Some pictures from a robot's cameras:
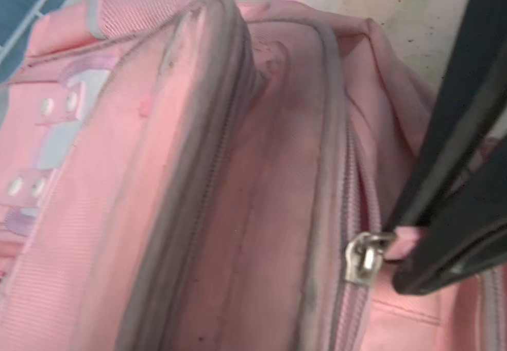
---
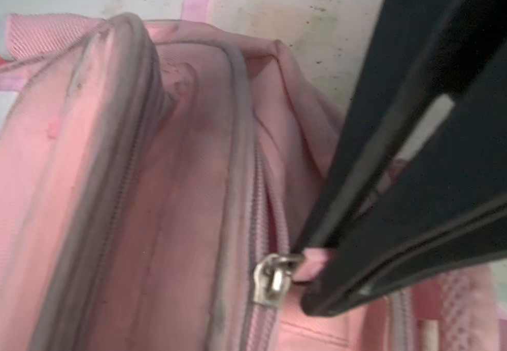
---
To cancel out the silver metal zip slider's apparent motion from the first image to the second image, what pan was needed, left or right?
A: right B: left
B
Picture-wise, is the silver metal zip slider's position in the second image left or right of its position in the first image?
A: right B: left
B
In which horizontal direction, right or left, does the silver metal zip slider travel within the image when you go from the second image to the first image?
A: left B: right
B
